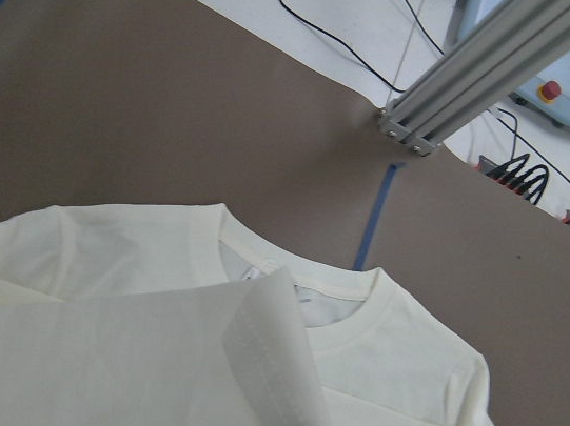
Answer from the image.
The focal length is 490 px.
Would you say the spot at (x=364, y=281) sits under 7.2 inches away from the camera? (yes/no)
no
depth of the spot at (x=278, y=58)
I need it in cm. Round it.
50
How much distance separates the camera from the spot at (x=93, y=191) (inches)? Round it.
16
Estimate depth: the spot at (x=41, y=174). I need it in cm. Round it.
39
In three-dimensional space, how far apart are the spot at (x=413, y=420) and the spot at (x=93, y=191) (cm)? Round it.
32
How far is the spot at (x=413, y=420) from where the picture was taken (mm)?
402
